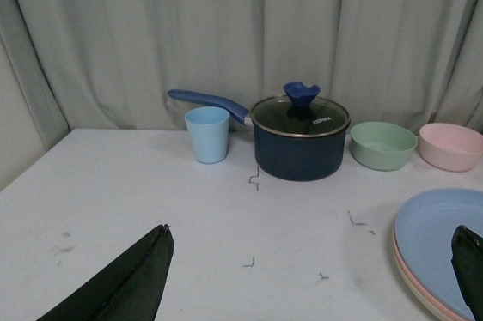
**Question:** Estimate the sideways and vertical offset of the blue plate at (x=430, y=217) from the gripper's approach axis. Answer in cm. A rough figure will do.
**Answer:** The gripper should go 21 cm to the right and 24 cm down.

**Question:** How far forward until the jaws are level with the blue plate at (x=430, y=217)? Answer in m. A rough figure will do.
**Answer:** I'd say 0.29 m.

